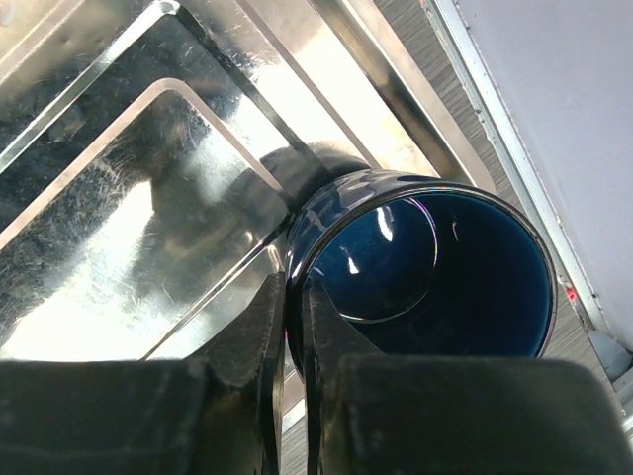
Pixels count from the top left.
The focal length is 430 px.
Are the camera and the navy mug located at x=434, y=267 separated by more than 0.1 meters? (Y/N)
Y
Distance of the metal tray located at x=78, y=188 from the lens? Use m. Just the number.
0.19
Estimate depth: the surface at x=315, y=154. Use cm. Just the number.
21
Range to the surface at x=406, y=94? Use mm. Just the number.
209
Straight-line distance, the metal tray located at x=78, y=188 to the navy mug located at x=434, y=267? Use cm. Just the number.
17
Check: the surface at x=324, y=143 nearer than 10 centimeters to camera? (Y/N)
N
